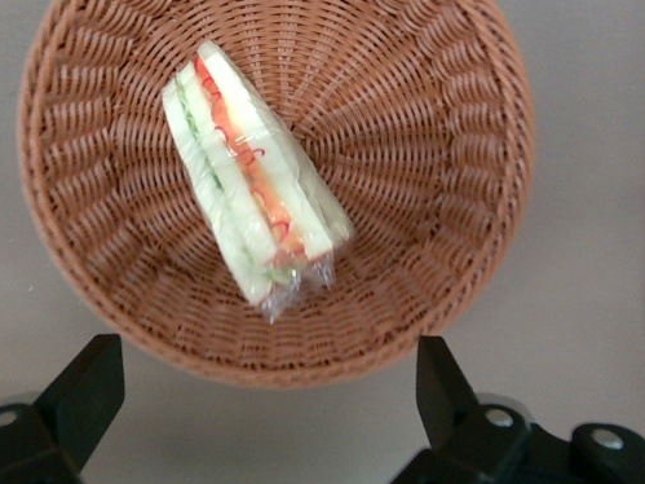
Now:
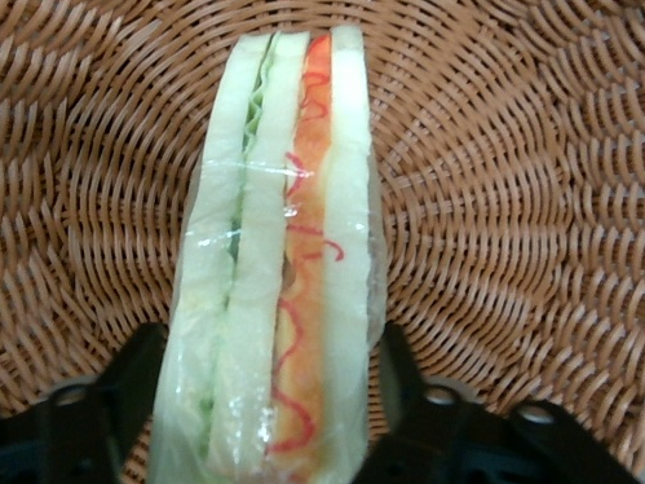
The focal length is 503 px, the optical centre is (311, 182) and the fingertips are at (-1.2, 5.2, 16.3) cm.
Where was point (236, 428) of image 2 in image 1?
[259, 247]
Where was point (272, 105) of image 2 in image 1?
[195, 110]
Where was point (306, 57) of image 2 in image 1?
[197, 74]
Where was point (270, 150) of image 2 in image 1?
[207, 131]
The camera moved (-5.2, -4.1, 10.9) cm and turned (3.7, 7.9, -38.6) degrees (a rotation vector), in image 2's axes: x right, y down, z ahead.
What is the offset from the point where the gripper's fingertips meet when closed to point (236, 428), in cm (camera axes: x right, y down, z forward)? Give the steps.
Match in image 1: (259, 247)
Lens distortion: small
Corrected for the turn = (259, 247) rotated by (-3.7, -7.9, 38.6) degrees = (151, 209)
Disparity in y = 209 - 428 = -219 px
Pixels from centre = 209 - 182 = 27 px
Depth = (focal length × move down - pixels from centre × move ahead) / disparity = (503 × (-4.1) - 27 × 10.9) / (-219) = (-2062.3 - 294.3) / (-219) = -2356.6 / (-219) = 10.8 cm
Right of the camera = (x - centre x) × depth / focal length = (236 - 311) × 10.8 / 503 = -1.6 cm
Down from the camera = (y - centre y) × depth / focal length = (428 - 182) × 10.8 / 503 = 5.3 cm
From the fingertips = (right, down, depth) - fingertips = (-1.6, 5.3, 10.8) - (-1.2, 5.2, 16.3) = (-0.4, 0.1, -5.5) cm
Between the fingers? no
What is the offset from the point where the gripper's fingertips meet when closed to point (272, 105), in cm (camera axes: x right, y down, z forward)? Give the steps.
Match in image 1: (195, 110)
Lens distortion: small
Corrected for the turn = (195, 110) rotated by (-3.7, -7.9, 38.6) degrees = (189, 58)
Disparity in x = 189 - 272 = -83 px
Pixels from centre = 189 - 311 = -122 px
Depth = (focal length × move right - pixels from centre × move ahead) / disparity = (503 × (-5.2) - (-122) × 10.9) / (-83) = (-2615.6 - (-1329.8)) / (-83) = -1285.8 / (-83) = 15.5 cm
Right of the camera = (x - centre x) × depth / focal length = (272 - 311) × 15.5 / 503 = -1.2 cm
Down from the camera = (y - centre y) × depth / focal length = (105 - 182) × 15.5 / 503 = -2.4 cm
From the fingertips = (right, down, depth) - fingertips = (-1.2, -2.4, 15.5) - (-1.2, 5.2, 16.3) = (0.0, -7.6, -0.8) cm
Between the fingers? no
